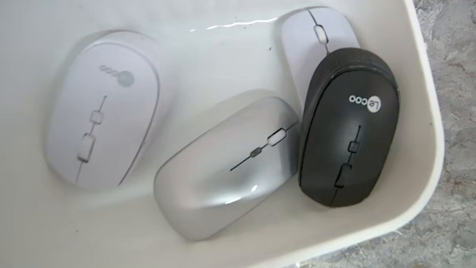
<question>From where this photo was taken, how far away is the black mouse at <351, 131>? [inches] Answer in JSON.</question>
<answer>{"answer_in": 6.5}</answer>
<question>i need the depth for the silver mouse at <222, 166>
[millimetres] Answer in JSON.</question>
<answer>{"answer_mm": 198}</answer>
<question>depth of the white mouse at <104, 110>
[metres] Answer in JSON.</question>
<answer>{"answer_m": 0.172}</answer>
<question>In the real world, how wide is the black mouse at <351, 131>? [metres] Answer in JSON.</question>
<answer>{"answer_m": 0.057}</answer>
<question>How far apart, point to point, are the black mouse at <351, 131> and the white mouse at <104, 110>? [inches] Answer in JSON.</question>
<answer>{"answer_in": 5.9}</answer>
